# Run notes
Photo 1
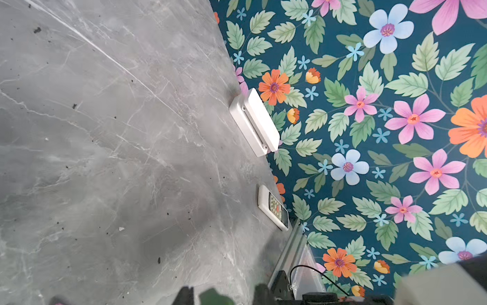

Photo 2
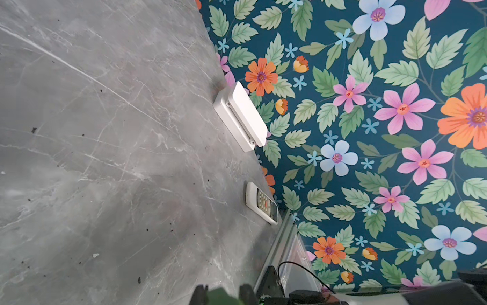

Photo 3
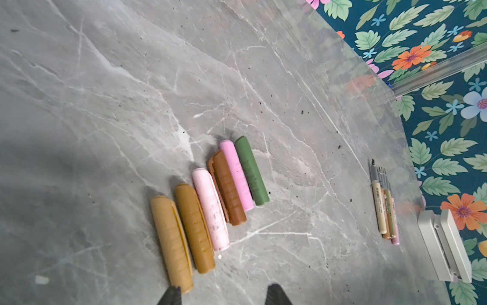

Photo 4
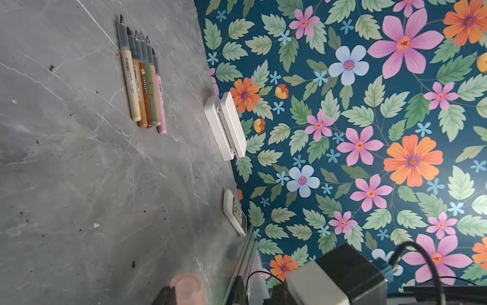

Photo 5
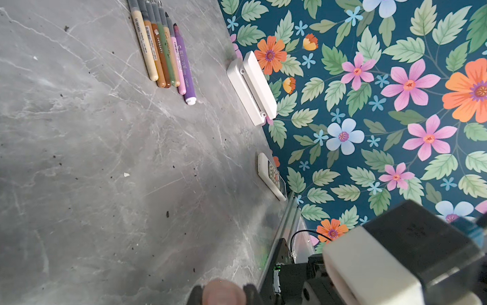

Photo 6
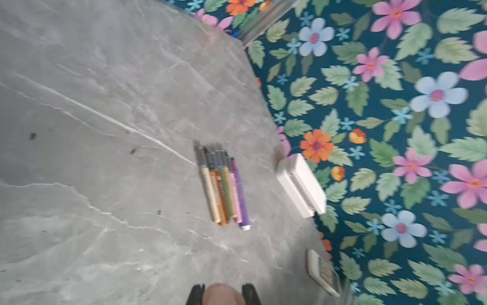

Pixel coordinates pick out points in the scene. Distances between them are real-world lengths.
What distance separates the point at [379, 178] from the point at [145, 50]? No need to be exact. Roughly 24 inches.
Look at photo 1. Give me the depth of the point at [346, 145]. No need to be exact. Roughly 25 inches.
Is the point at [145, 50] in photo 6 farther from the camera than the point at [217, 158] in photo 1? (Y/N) N.
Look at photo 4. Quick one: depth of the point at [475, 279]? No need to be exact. Roughly 24 inches.
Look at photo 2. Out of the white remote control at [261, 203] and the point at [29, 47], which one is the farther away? The white remote control at [261, 203].
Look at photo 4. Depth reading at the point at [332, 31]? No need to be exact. Roughly 24 inches.
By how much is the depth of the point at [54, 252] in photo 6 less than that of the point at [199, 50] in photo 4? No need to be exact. 15 inches.
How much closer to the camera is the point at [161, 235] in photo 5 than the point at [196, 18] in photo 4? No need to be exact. 14 inches.
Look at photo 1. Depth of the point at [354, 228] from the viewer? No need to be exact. Roughly 26 inches.
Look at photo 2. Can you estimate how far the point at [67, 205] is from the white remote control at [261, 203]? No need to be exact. Roughly 15 inches.
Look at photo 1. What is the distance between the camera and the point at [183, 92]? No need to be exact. Roughly 16 inches.
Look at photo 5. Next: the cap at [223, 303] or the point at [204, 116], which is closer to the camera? The cap at [223, 303].
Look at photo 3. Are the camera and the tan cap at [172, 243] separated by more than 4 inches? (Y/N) Y.
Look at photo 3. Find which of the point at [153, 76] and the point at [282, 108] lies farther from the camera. The point at [282, 108].
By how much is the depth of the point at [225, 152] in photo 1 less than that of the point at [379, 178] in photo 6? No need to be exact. 6 inches.
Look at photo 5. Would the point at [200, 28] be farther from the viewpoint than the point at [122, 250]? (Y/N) Y.
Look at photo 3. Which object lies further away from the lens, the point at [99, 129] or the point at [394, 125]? The point at [394, 125].
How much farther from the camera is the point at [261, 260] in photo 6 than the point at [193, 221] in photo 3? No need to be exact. 10 inches.
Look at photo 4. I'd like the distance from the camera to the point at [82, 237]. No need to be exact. Roughly 7 inches.
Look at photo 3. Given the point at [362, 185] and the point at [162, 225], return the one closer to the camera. The point at [162, 225].
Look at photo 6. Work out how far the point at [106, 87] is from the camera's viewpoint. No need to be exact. Roughly 11 inches.
